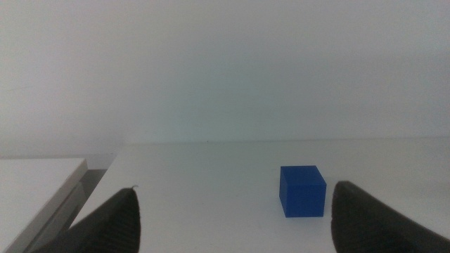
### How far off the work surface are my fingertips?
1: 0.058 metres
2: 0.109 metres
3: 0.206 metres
3

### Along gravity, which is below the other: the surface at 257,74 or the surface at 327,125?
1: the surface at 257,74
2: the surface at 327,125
2

